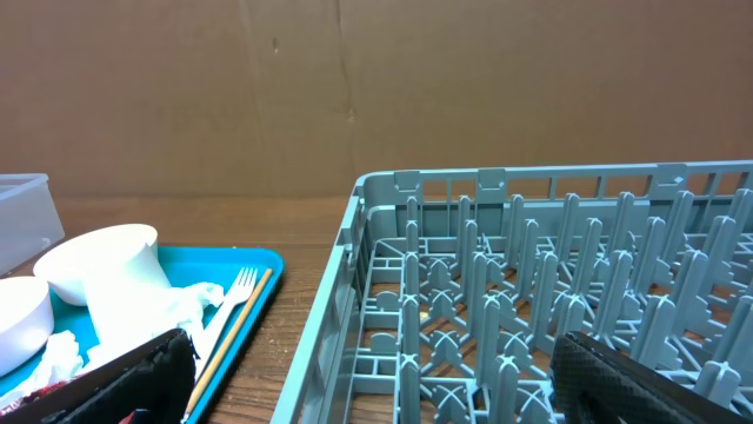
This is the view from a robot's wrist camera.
<question>The teal tray seen at (x=192, y=264) — depth? In millimeters, please.</question>
<answer>The camera is 475 mm from the teal tray seen at (x=192, y=264).</answer>
<question>quick check: the teal tray seen at (x=192, y=264) left or right of the tool tip</question>
<answer>From what I can see, left.</answer>
